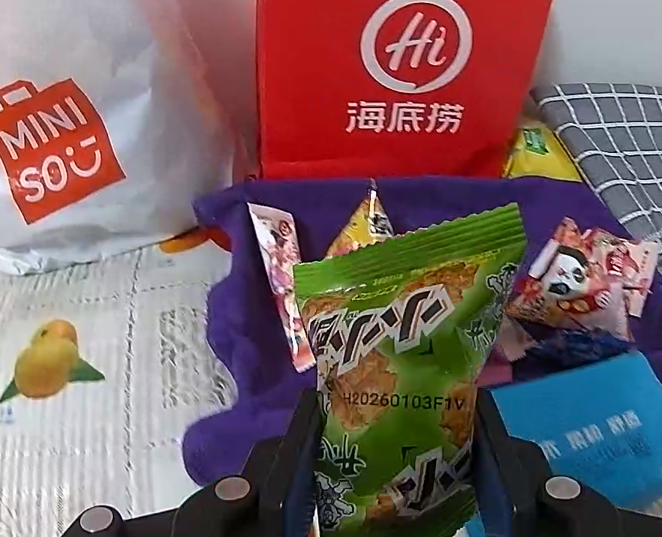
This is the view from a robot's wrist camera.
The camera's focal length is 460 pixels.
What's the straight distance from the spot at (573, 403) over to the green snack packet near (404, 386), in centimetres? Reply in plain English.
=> About 16.3 centimetres apart.
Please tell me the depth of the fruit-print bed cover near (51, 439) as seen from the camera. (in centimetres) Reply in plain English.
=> About 23.8 centimetres from the camera.
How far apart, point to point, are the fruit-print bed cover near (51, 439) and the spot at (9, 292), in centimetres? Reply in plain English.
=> It comes to 15.0 centimetres.
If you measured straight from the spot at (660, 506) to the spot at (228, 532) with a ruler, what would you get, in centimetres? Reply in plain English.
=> Estimated: 28.9 centimetres.
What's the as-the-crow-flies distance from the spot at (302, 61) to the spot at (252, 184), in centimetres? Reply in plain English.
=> The distance is about 10.5 centimetres.
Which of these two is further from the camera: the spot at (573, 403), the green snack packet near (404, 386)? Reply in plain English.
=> The spot at (573, 403) is further away.
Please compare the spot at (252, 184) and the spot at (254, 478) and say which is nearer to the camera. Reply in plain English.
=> The spot at (254, 478), by the look of it.
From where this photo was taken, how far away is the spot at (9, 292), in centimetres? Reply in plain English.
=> Somewhere near 31.9 centimetres.
